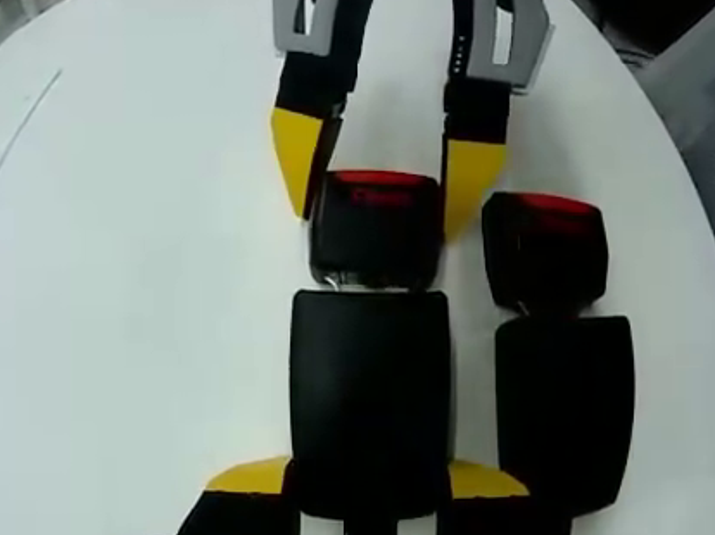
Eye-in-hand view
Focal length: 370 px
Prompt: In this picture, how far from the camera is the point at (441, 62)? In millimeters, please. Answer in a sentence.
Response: The camera is separated from the point at (441, 62) by 208mm.

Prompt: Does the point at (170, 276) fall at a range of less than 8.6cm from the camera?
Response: No.

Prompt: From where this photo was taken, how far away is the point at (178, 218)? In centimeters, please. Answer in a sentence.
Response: In this image, the depth of the point at (178, 218) is roughly 16.4cm.

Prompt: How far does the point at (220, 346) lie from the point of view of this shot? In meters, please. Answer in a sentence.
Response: The range from the camera to the point at (220, 346) is 0.140m.

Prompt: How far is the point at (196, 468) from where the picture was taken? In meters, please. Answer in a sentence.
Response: The range from the camera to the point at (196, 468) is 0.120m.

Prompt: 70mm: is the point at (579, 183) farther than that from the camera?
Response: Yes.

